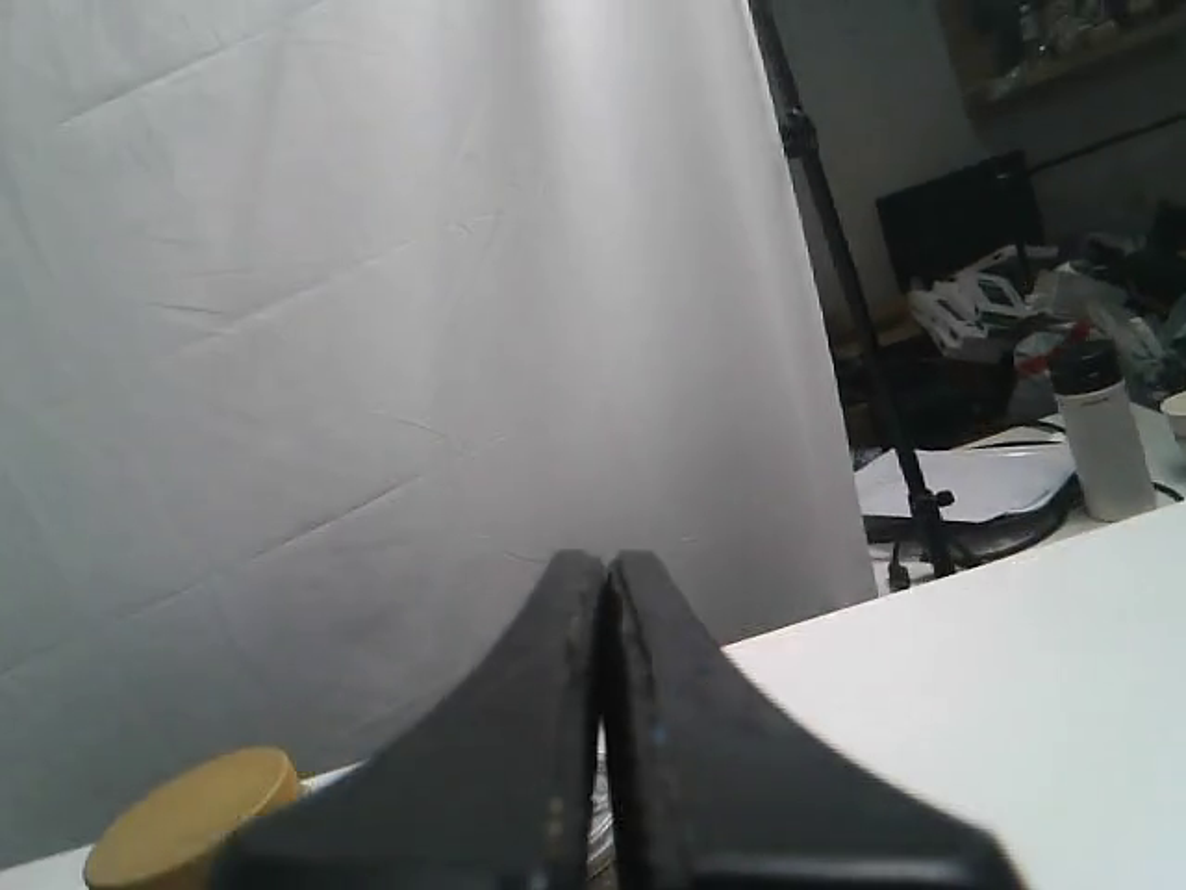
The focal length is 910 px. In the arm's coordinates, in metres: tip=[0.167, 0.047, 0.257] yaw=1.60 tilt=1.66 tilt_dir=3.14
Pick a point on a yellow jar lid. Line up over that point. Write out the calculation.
Yellow jar lid: at (188, 822)
Where the gripper would land: below the picture
Offset right in the picture ≈ -0.251 m
Offset up in the picture ≈ 0.253 m
Picture right, in the arm's axes = (cos(yaw), sin(yaw)) = (cos(1.60), sin(1.60)) = (-0.029, 1.000)
Picture up, in the arm's axes = (-sin(yaw), cos(yaw)) = (-1.000, -0.029)
Move = offset right · picture right + offset up · picture up = -0.251 · (-0.029, 1.000) + 0.253 · (-1.000, -0.029) = (-0.246, -0.258) m
Target = tip + move = (0.167, 0.047) + (-0.246, -0.258) = (-0.079, -0.211) m
Distance to move = √((-0.246)² + (-0.258)²) = 0.356 m
Lined up before moving (within 0.02 m)? 0.356 ≥ 0.02, so no
